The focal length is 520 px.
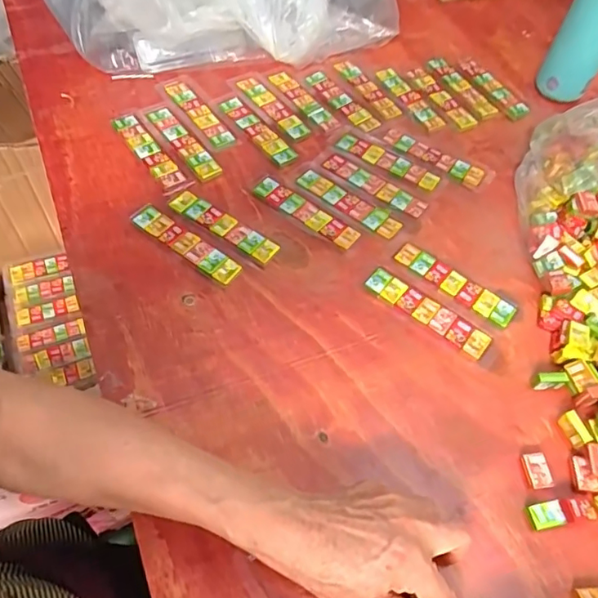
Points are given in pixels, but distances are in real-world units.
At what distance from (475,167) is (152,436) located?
44.2 centimetres

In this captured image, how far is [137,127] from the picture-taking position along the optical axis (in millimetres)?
562

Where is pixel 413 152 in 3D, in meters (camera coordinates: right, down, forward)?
(0.129, -0.165, 0.579)

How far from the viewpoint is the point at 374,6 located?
66.1cm

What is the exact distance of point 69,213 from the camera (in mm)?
507

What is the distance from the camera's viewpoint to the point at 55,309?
2.529ft

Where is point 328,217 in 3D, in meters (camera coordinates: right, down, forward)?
(0.029, -0.081, 0.514)

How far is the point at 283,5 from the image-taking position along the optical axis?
0.605 m

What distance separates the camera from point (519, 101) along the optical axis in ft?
2.118

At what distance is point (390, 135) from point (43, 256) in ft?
1.828

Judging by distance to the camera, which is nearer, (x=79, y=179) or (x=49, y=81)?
(x=79, y=179)

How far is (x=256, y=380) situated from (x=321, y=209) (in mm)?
194

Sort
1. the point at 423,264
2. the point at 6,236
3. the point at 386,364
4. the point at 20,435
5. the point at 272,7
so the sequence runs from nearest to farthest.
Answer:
the point at 20,435, the point at 386,364, the point at 423,264, the point at 272,7, the point at 6,236

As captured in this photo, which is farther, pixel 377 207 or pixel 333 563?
pixel 377 207

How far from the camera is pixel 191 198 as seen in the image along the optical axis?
514mm

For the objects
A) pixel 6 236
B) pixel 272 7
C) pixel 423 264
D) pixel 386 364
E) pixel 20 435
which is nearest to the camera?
pixel 20 435

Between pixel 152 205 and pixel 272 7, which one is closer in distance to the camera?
pixel 152 205

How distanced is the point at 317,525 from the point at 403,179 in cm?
37.6

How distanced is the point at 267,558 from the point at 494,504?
18.0cm

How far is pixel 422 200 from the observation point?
1.757 ft

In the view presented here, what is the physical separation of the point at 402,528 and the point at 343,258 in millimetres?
257

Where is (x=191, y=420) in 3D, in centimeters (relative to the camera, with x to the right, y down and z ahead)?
(-8.3, 9.4, 40.0)

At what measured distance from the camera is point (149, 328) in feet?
1.436
